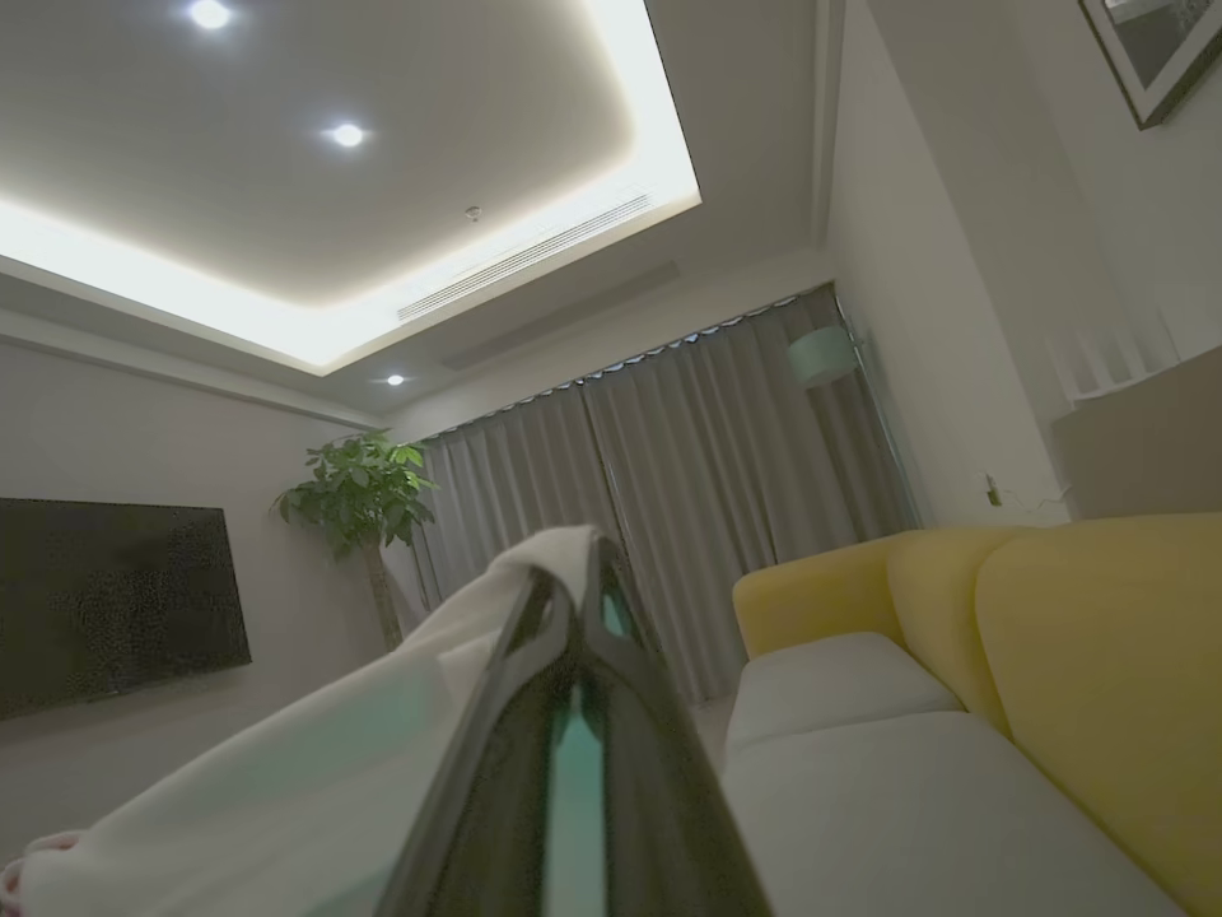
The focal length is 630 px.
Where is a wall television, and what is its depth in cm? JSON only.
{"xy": [55, 611], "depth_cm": 207.3}
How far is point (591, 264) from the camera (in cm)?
319.6
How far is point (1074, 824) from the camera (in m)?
0.77
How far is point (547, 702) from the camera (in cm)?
7.7
